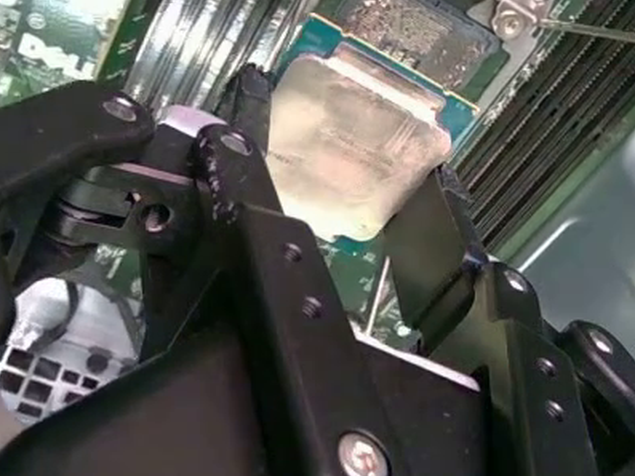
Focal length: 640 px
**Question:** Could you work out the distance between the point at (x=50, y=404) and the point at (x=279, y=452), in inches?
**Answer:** About 10.3 inches, straight-line.

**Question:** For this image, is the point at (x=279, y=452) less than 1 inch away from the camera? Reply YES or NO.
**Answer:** NO.

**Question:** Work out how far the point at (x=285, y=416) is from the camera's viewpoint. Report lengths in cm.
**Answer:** I'd estimate 6.6 centimeters.

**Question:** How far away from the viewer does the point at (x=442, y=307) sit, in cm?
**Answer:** That's 12.8 centimeters.

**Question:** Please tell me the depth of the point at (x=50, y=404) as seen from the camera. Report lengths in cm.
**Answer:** Estimated at 29.1 centimeters.

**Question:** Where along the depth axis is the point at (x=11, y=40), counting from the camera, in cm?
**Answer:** 20.3 centimeters or so.

